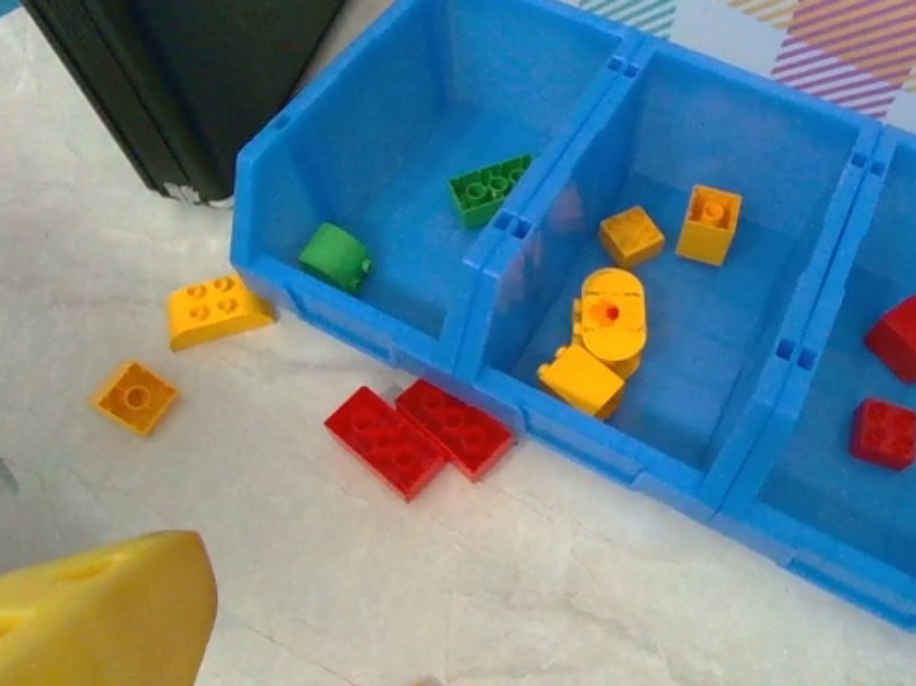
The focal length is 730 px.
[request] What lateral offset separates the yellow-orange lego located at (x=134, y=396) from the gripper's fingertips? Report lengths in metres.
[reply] I need to move sideways to line up with the yellow-orange lego located at (x=134, y=396), and the move is 0.250 metres to the left.
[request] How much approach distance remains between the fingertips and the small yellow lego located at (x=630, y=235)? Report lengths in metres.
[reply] The small yellow lego located at (x=630, y=235) lies ahead of the gripper tips, along the gripper axis, by 0.384 metres.
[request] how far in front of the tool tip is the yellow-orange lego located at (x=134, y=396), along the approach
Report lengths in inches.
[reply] The gripper's remaining advance to be level with the yellow-orange lego located at (x=134, y=396) is 11.0 inches.
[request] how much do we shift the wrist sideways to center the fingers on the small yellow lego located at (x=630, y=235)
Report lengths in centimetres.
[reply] The lateral move that lines the hand up with the small yellow lego located at (x=630, y=235) is 4.2 centimetres to the right.
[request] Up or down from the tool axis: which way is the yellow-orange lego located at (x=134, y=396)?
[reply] In the end effector's frame, the vertical direction toward the yellow-orange lego located at (x=134, y=396) is down.
